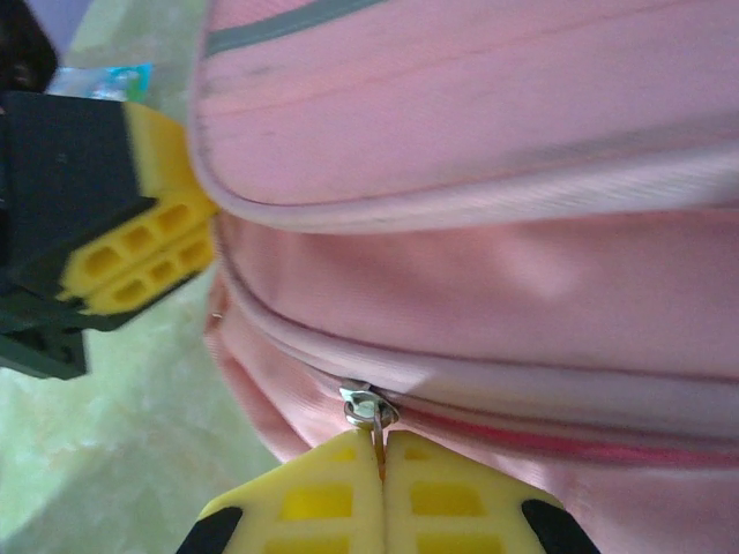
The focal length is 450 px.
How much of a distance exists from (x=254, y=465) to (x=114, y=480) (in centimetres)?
10.7

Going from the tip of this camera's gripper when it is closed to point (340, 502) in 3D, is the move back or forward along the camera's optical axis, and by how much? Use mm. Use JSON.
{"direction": "back", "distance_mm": 22}

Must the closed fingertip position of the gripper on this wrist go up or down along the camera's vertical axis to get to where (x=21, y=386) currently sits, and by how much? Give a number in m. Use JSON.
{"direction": "down", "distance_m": 0.044}

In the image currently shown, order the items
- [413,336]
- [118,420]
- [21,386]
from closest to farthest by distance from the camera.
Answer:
[413,336]
[118,420]
[21,386]

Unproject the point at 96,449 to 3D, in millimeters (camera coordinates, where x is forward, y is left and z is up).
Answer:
(279, 173, -108)

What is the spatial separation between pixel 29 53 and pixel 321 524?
0.672ft

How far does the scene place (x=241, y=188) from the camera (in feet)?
0.352

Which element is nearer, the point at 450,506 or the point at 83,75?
the point at 450,506

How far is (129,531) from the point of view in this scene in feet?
0.828

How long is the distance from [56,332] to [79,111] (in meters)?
0.073

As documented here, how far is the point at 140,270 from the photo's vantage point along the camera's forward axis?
139 mm

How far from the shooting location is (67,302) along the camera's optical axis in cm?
12.8

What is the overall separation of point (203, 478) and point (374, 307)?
20.1cm

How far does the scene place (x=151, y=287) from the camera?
147 mm

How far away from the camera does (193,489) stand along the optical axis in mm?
239

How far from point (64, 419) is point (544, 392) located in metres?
0.335

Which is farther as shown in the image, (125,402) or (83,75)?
(83,75)

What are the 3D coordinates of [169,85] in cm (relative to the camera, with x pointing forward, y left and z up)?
(32.8, 15.0, 14.1)

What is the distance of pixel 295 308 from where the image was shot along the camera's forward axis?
9.8cm

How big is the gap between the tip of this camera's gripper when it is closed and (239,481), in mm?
166

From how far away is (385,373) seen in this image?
8.4 centimetres

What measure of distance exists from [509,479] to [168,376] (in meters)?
0.245

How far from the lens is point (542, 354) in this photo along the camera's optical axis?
0.251ft

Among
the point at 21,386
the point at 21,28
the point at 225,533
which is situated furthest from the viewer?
the point at 21,386

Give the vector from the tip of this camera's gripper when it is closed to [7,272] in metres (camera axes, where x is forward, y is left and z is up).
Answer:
(0.018, 0.093, 0.038)

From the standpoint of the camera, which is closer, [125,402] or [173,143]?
[173,143]

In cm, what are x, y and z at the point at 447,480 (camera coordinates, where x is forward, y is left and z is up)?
(7.1, -1.2, -3.2)
